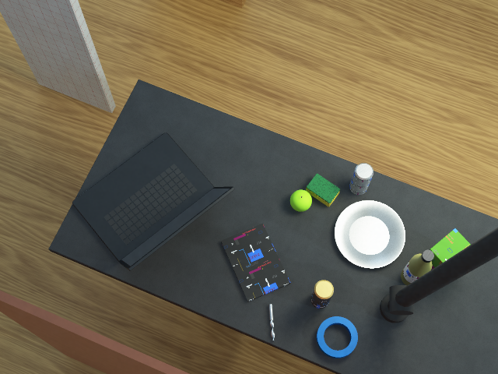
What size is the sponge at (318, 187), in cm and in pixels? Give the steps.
True span ≈ 8.7 cm
Endpoints: (310, 181), (335, 198)
Span in the image = sqrt((335 - 310)^2 + (198 - 181)^2) = 30 px
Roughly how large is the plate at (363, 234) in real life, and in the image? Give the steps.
True span ≈ 20.3 cm
Endpoints: (334, 234), (405, 234)
Span in the image = 405 - 334 = 71 px
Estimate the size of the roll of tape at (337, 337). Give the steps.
True span ≈ 11.3 cm
Endpoints: (337, 316), (337, 358)
Span in the image = 358 - 316 = 42 px
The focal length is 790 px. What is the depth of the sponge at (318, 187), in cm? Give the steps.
Distance from the camera = focal length * true span / span in the image = 790 * 8.7 / 30 = 229.1 cm
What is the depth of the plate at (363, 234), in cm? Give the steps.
Distance from the camera = focal length * true span / span in the image = 790 * 20.3 / 71 = 225.9 cm
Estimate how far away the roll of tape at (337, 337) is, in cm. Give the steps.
Distance from the camera = focal length * true span / span in the image = 790 * 11.3 / 42 = 212.5 cm
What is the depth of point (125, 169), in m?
2.377
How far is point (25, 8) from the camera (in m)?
2.695
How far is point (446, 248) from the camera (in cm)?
213.5
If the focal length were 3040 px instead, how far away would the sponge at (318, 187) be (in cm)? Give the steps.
Distance from the camera = focal length * true span / span in the image = 3040 * 8.7 / 30 = 881.6 cm
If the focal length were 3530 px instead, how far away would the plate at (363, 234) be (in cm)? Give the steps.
Distance from the camera = focal length * true span / span in the image = 3530 * 20.3 / 71 = 1009.3 cm
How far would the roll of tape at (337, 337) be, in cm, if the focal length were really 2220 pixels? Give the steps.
Distance from the camera = focal length * true span / span in the image = 2220 * 11.3 / 42 = 597.3 cm
